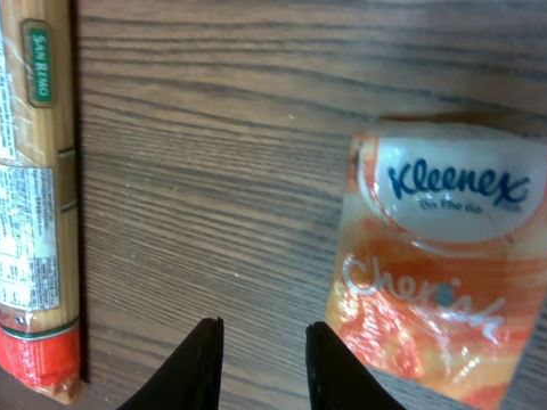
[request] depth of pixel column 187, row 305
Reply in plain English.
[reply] Pixel column 187, row 305 appears at a camera distance of 17.9 centimetres.
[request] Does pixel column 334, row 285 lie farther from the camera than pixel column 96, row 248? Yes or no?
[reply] no
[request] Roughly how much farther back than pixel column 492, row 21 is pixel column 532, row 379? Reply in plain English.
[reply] Pixel column 532, row 379 sits deeper in the scene than pixel column 492, row 21, by 2.5 centimetres.
